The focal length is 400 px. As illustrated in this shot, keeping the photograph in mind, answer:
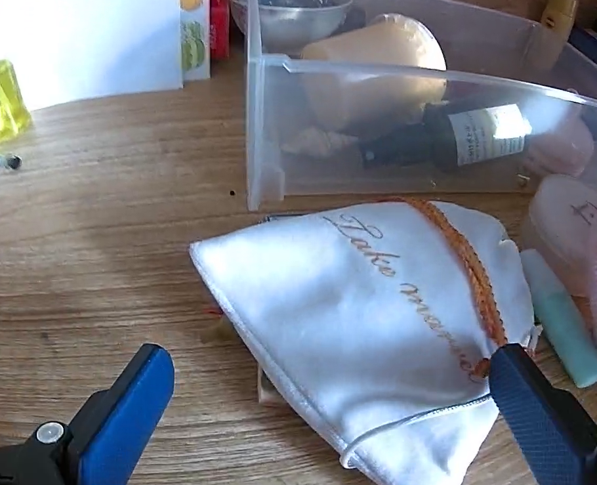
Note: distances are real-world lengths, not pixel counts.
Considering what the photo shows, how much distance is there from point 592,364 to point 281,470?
0.128 m

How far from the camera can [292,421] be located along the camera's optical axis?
129 mm

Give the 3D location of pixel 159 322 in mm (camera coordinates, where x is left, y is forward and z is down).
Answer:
(55, 150, 31)

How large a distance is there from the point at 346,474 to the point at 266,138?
0.439 feet

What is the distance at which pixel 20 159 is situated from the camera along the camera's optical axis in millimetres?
206

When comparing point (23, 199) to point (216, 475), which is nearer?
point (216, 475)

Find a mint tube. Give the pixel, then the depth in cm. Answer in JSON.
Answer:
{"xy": [562, 317], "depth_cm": 14.3}

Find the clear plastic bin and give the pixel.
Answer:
[267,127]

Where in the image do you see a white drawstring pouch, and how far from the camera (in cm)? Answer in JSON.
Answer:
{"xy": [365, 311], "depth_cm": 11.4}

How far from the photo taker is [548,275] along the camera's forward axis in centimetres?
15.6

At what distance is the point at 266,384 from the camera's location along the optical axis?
0.133 meters

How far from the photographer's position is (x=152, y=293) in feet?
0.522

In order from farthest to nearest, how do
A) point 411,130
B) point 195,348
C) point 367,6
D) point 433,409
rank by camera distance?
point 367,6 > point 411,130 > point 195,348 > point 433,409

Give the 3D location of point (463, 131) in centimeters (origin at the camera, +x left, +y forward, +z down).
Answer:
(-8.0, 17.9, -5.4)

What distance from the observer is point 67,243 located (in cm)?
17.2

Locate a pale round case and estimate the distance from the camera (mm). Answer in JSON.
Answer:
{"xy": [569, 219], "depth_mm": 158}

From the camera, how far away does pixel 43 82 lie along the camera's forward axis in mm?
240

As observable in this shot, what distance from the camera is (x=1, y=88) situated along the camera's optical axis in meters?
0.204

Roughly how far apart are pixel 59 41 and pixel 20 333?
204mm

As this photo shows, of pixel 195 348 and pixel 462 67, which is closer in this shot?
pixel 195 348

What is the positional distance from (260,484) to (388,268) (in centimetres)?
8.1
